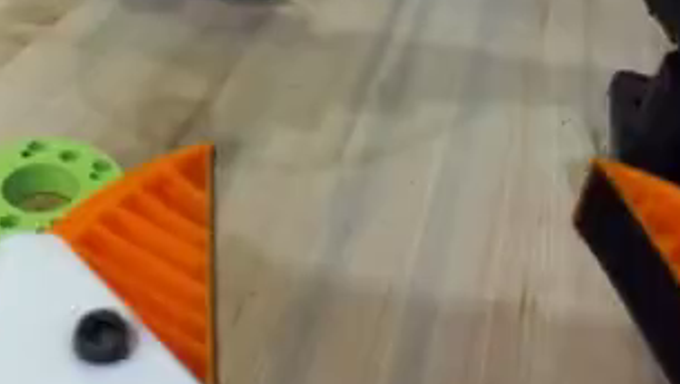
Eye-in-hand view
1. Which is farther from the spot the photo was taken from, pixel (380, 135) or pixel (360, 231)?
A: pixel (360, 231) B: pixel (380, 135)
B
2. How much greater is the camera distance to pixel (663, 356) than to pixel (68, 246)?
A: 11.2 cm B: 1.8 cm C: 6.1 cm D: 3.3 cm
D
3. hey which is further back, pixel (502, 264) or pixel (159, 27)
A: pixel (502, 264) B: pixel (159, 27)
B
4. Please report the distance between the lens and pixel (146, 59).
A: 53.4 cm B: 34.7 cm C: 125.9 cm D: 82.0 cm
A
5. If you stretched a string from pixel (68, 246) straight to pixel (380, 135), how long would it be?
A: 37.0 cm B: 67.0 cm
A
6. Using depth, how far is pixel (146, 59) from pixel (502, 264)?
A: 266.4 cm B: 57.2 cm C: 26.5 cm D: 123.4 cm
C
